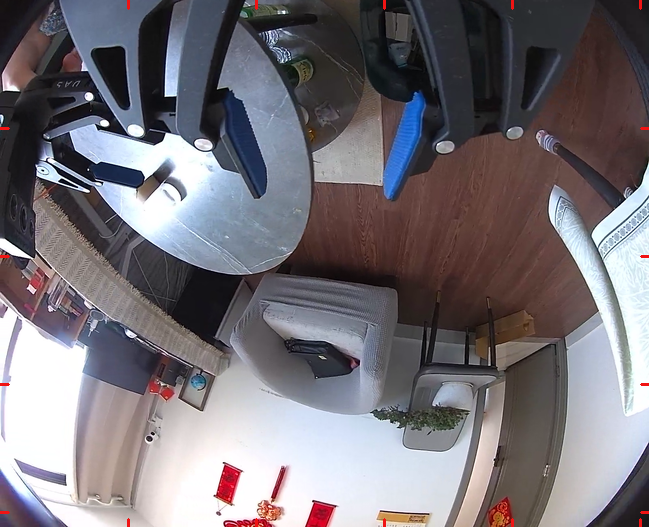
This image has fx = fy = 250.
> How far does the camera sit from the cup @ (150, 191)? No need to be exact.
26cm
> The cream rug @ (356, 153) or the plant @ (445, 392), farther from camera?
the plant
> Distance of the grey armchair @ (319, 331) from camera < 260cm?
yes
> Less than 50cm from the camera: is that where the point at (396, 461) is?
no
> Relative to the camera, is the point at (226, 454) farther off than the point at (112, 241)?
yes
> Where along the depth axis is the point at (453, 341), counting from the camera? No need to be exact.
146cm
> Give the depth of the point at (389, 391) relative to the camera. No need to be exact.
133cm
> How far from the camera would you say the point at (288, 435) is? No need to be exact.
125cm
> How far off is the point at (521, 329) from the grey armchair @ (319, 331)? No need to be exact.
129cm
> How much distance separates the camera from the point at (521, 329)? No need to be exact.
119cm
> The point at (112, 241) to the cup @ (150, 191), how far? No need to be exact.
111cm
